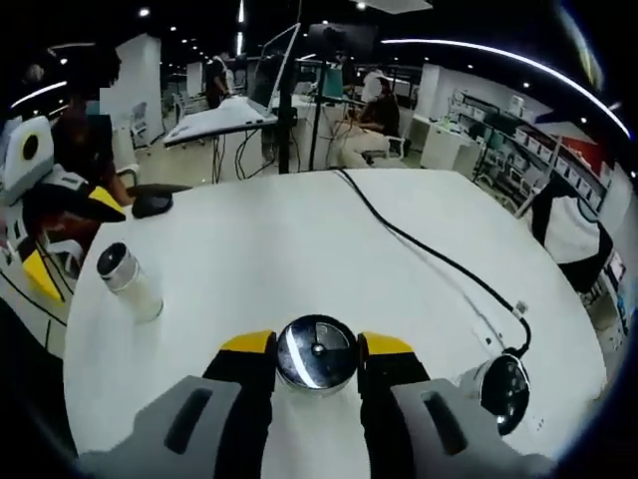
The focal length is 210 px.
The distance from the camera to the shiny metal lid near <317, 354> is 3.6 inches.
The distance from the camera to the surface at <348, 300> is 9.4 inches.
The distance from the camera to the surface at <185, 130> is 14.8 inches.
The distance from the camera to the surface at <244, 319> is 8.1 inches.
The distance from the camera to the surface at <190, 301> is 8.2 inches.
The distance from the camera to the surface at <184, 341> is 6.7 inches.
